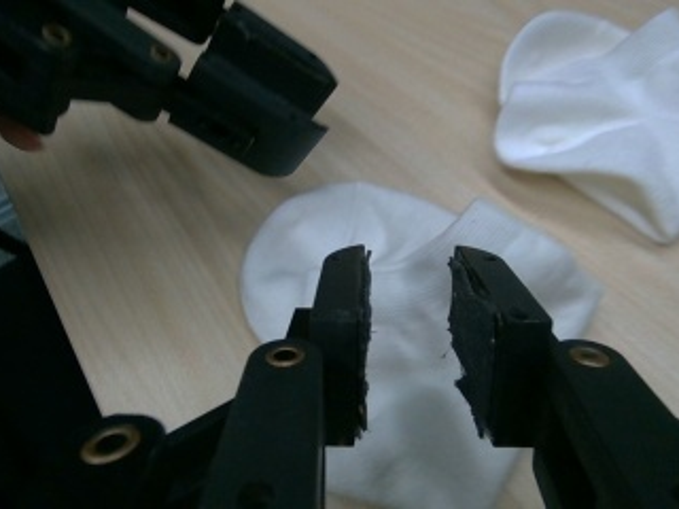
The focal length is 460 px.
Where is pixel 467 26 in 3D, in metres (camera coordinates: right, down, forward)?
(0.066, -0.116, 0.231)

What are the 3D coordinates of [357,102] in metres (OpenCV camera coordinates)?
(0.009, -0.069, 0.210)

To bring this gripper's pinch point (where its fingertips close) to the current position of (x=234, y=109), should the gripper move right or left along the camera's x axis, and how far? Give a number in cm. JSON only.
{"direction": "left", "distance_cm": 4.5}

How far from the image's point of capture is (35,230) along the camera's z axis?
19.7 cm

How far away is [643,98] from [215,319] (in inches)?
6.98

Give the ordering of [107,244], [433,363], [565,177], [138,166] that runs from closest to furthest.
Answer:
[433,363]
[565,177]
[107,244]
[138,166]

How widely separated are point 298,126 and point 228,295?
2.64 inches

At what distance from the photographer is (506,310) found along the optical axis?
0.223 feet

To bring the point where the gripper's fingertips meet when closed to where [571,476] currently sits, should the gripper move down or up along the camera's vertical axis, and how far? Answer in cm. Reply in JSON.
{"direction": "down", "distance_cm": 2.2}

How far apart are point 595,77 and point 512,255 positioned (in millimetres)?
100

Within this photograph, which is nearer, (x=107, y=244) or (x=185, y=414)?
(x=185, y=414)

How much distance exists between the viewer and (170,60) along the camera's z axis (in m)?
0.117

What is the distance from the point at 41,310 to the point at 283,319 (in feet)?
0.597

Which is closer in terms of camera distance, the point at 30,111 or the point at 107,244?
the point at 30,111

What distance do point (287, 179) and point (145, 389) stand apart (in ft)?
0.307

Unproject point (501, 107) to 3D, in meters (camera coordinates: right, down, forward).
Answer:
(0.067, -0.061, 0.185)

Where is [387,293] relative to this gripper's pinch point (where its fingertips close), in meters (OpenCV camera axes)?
(0.000, 0.007, 0.040)

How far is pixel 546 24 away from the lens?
7.32 inches

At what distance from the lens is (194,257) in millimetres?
177

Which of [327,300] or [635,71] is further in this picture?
[635,71]

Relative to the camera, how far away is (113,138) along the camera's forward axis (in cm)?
22.2

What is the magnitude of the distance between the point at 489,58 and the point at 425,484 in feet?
0.614

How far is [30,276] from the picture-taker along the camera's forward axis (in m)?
0.280

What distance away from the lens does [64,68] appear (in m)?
0.111

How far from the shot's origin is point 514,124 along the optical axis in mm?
168

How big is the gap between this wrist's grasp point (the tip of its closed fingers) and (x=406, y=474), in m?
0.055

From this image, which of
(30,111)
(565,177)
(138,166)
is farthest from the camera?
(138,166)
